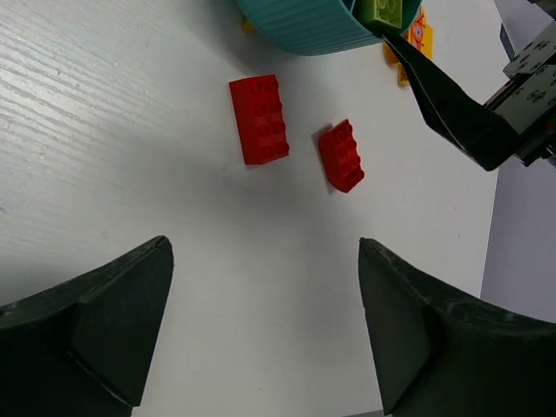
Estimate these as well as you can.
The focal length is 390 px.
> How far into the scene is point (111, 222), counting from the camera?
23.4 cm
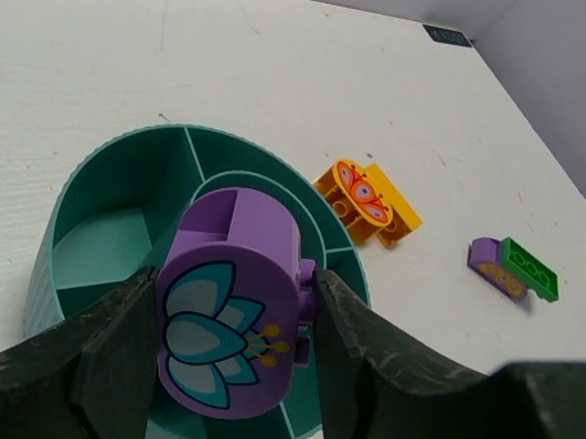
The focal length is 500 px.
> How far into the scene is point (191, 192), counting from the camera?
23.3 cm
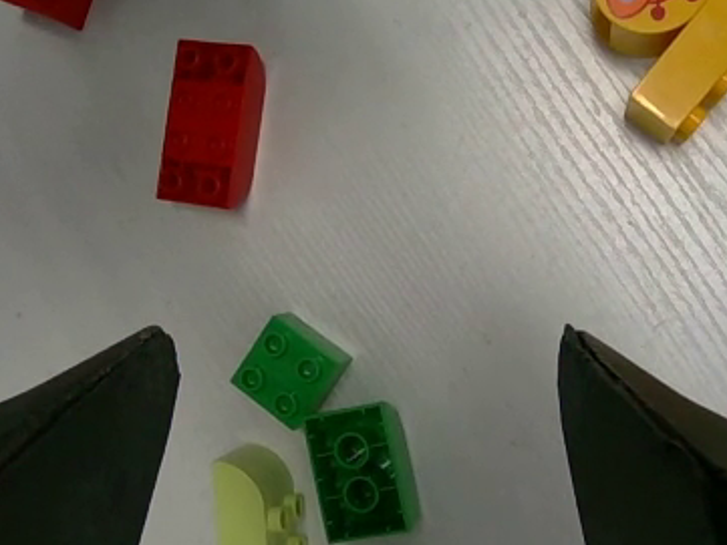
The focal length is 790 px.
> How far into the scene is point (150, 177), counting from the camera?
33.3 cm
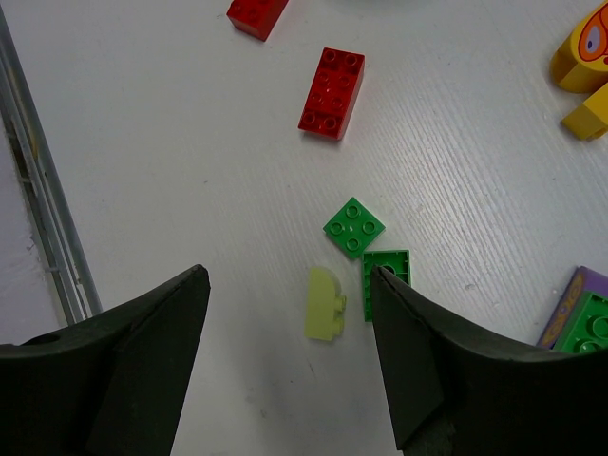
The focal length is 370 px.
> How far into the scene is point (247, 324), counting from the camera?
29.3 cm
